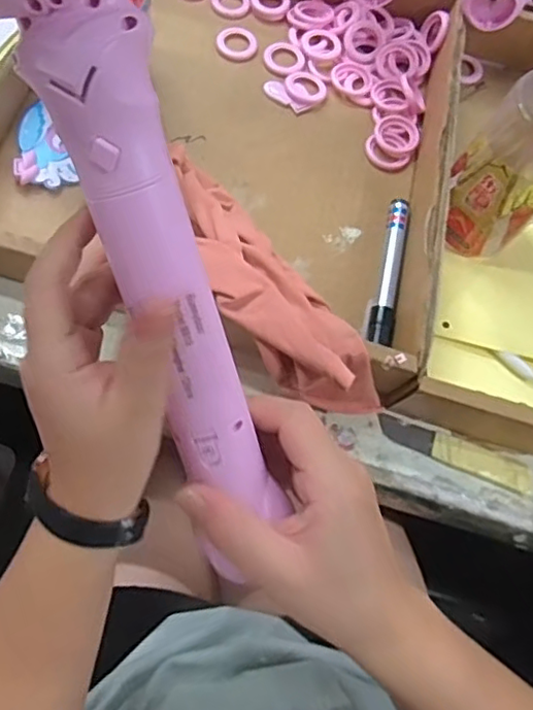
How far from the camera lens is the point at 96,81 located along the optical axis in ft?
0.638

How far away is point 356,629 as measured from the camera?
30.6 centimetres

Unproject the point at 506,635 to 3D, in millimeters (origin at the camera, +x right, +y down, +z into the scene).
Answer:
(377, 439, 1156)

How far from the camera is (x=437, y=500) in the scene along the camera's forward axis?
1.479ft

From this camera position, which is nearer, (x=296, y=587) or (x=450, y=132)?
(x=296, y=587)

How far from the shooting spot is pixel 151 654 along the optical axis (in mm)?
436

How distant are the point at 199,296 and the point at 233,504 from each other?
9.7cm

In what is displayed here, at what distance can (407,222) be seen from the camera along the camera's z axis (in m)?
0.489

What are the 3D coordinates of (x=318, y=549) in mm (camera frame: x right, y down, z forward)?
(20, 81, 289)

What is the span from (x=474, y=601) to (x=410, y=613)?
3.048 feet

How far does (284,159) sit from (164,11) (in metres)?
0.189

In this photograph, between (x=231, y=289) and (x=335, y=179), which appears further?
(x=335, y=179)

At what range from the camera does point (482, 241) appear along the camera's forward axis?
0.479 metres

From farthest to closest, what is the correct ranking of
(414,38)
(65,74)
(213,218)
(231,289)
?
1. (414,38)
2. (213,218)
3. (231,289)
4. (65,74)

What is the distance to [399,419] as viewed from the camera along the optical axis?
0.461m

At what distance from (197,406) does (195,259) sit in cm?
6.4

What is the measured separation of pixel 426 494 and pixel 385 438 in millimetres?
43

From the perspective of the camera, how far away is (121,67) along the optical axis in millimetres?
200

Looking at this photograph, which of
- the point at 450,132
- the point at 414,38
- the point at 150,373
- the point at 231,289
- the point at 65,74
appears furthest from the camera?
the point at 414,38

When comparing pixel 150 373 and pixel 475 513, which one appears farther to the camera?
pixel 475 513

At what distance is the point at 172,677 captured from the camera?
40.6 centimetres

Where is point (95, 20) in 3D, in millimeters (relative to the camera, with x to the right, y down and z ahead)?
(-56, -110, 185)

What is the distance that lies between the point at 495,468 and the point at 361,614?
0.632 ft
